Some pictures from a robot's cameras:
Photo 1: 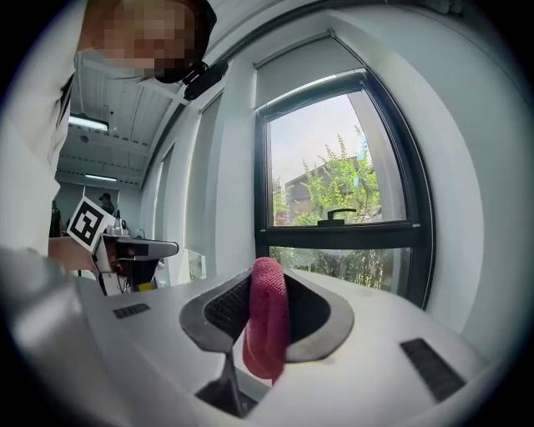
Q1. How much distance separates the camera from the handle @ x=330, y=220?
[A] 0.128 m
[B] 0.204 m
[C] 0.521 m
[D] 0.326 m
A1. C

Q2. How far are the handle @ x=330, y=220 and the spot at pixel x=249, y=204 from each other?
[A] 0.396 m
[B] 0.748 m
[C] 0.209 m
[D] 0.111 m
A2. A

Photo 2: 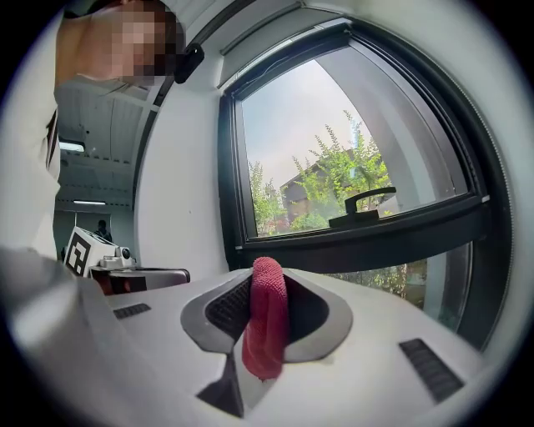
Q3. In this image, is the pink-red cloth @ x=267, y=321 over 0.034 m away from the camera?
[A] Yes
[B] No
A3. A

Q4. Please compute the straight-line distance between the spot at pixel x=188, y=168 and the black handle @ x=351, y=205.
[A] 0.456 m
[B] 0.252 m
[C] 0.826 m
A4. A

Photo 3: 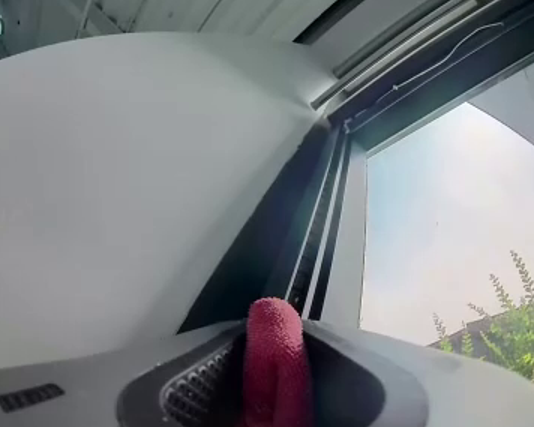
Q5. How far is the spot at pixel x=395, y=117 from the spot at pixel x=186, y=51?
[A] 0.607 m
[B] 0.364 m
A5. B

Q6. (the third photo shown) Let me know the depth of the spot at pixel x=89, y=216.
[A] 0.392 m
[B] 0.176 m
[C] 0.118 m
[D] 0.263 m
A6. C

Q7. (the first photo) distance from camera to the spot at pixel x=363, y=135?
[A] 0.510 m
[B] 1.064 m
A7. A

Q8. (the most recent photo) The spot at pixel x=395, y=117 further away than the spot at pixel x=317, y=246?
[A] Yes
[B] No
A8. A

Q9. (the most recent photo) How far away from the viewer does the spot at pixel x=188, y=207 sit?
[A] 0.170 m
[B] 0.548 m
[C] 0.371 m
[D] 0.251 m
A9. A

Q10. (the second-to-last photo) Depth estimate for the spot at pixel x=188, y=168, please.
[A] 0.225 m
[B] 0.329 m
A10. B

